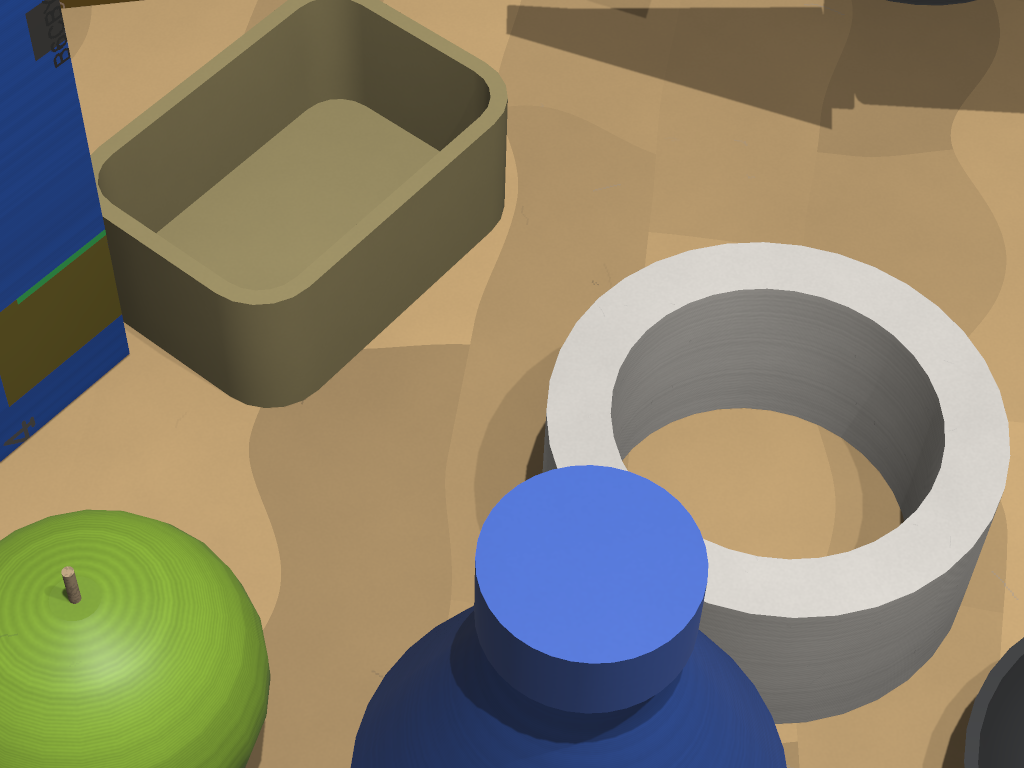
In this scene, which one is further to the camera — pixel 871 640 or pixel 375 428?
pixel 375 428

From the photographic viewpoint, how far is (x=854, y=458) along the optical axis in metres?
0.527

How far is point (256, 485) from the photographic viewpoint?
51.7cm

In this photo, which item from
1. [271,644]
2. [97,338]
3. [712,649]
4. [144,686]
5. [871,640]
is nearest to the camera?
[712,649]

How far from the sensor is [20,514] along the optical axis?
0.511 metres

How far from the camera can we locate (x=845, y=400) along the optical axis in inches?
20.44

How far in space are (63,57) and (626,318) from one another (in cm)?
14.1

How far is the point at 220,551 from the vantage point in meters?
0.506

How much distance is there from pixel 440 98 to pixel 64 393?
5.09 inches

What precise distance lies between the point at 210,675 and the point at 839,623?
0.438 ft

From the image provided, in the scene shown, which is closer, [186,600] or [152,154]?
[186,600]

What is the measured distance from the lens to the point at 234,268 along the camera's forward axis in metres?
0.556

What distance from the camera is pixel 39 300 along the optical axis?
495 millimetres

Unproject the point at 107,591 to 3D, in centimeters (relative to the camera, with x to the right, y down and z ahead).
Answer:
(-8.2, 4.2, 42.0)

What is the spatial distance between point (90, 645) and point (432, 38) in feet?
0.692

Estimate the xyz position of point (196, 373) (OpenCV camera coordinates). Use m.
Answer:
(-0.081, -0.003, 0.538)

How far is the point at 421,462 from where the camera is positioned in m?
0.523

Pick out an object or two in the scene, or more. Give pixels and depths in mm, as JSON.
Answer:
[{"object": "tray", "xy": [295, 188], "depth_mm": 573}]
